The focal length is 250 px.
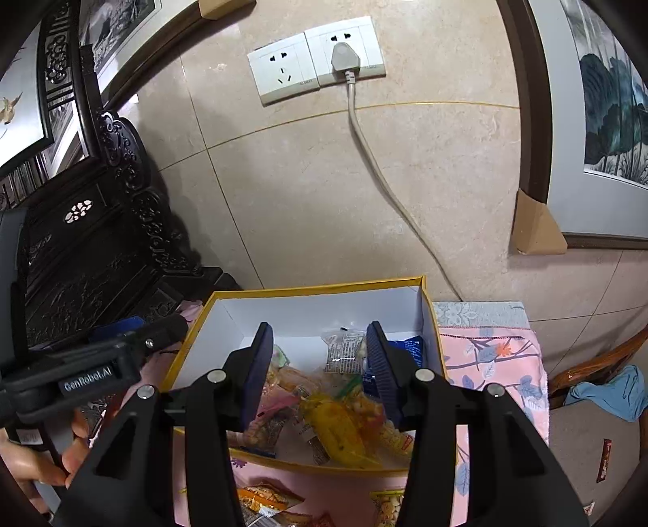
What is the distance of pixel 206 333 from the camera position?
0.34 m

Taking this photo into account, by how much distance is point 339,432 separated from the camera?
212 mm

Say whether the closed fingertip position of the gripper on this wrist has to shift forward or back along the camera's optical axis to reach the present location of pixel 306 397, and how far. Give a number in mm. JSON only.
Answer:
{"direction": "forward", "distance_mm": 139}

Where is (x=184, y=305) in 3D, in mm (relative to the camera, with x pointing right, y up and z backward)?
(-336, -99, -539)

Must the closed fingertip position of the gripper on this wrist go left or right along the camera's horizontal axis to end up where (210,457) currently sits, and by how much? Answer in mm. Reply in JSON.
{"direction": "left", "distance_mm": 28}

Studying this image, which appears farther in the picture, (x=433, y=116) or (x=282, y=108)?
(x=282, y=108)

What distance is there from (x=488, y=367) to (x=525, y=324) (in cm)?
11.6

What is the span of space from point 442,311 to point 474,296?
0.07 meters

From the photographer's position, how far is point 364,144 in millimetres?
289

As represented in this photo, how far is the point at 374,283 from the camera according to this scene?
313 mm

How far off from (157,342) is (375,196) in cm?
31.1

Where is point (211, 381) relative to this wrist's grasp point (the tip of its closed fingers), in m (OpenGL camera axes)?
(-0.038, -0.003, 0.058)

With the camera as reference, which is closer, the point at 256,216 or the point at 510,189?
the point at 510,189

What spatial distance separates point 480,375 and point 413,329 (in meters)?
0.13

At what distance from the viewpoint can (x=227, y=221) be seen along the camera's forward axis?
0.44 m

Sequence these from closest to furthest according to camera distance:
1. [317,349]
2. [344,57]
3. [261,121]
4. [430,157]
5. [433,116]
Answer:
[344,57] → [433,116] → [430,157] → [261,121] → [317,349]

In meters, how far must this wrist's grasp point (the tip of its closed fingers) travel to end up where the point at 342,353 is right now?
0.21

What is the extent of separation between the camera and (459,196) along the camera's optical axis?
29.5cm

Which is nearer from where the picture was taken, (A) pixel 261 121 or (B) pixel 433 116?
(B) pixel 433 116

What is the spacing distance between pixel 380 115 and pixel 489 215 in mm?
204

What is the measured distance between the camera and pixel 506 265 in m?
0.33

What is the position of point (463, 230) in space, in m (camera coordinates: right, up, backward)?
(0.208, 0.051, -0.323)

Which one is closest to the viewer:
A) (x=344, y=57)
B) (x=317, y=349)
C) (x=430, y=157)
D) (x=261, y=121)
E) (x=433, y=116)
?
(x=344, y=57)

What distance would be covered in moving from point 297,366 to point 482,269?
33.8 centimetres

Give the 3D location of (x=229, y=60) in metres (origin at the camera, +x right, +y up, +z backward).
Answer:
(-0.133, 0.296, -0.250)

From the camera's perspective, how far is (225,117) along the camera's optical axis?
1.024 ft

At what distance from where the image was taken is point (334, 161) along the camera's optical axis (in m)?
0.32
